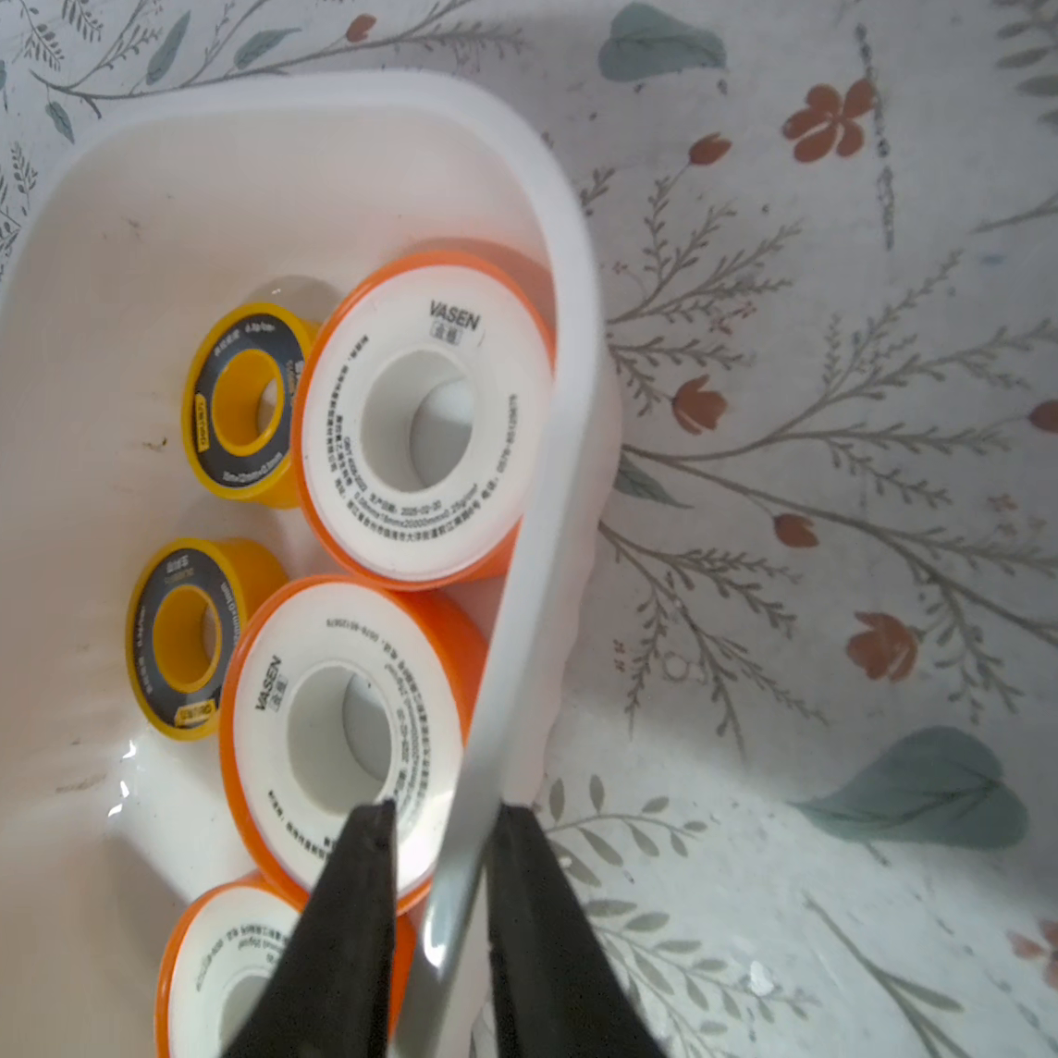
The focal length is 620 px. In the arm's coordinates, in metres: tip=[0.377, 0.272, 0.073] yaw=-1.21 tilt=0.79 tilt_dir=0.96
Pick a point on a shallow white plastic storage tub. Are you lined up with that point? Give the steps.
Shallow white plastic storage tub: at (134, 236)
Where the gripper would land if it went straight down: (441, 845)
Offset right in the image ≈ -0.098 m
Offset up in the image ≈ 0.125 m
Image right, in the arm's axes = (cos(yaw), sin(yaw)) = (cos(-1.21), sin(-1.21)) = (0.353, -0.936)
Image up, in the arm's axes = (-sin(yaw), cos(yaw)) = (0.936, 0.353)
Move = offset right · image right + offset up · image up = -0.098 · (0.353, -0.936) + 0.125 · (0.936, 0.353) = (0.082, 0.136) m
Goal = tip + move = (0.377, 0.272) + (0.082, 0.136) = (0.459, 0.408) m
Length of the move = √(0.082² + 0.136²) = 0.159 m
Lined up (within 0.02 m)? 0.159 ≥ 0.02, so no
